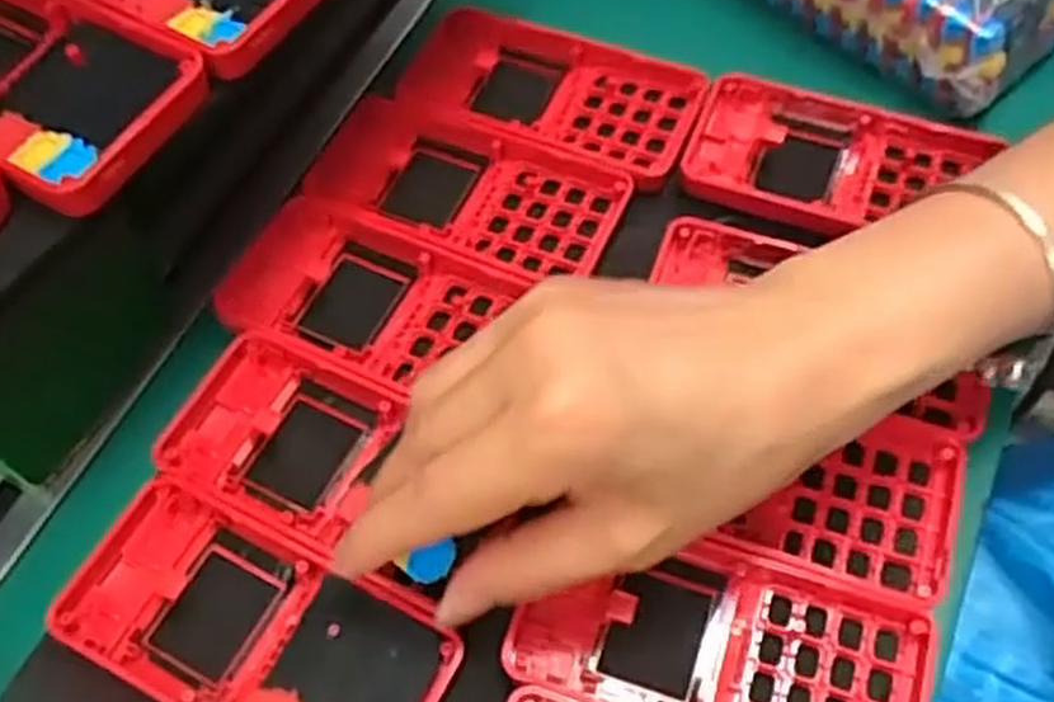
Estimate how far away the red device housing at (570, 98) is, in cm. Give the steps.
Endpoints: (427, 38), (690, 136)
Real span ≈ 12.0 cm
Span in pixels = √((690 − 427)² + (136 − 38)²) = 281 px
Focal length ≈ 1000 px
Depth = focal length × real span ÷ span in pixels = 1000 × 12.0 ÷ 281 = 42.7 cm
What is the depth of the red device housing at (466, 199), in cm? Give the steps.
Endpoints: (328, 143), (610, 240)
Real span ≈ 12.0 cm
Span in pixels = √((610 − 328)² + (240 − 143)²) = 298 px
Depth = focal length × real span ÷ span in pixels = 1000 × 12.0 ÷ 298 = 40.3 cm
